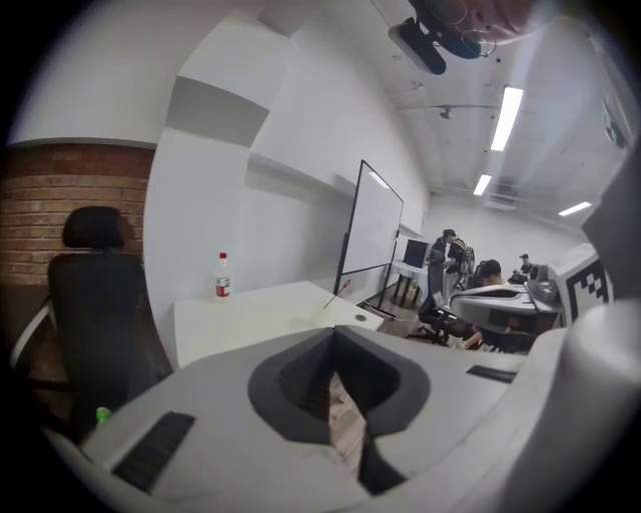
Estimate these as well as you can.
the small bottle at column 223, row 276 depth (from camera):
56 centimeters
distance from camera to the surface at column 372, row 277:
219 centimeters
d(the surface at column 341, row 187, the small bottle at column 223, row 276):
100 centimeters
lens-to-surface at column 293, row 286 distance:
93 centimeters
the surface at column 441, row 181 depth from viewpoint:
322 centimeters
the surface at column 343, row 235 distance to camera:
152 centimeters
